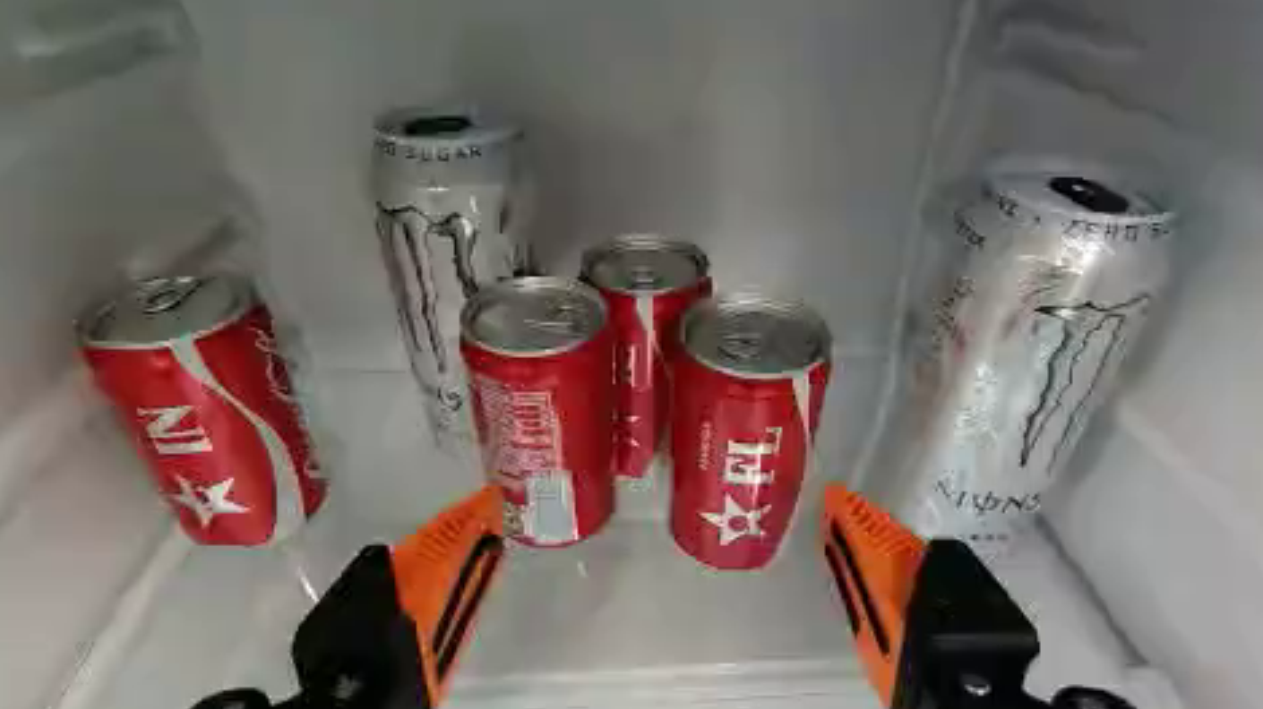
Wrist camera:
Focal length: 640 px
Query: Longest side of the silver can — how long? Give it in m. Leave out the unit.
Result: 0.136
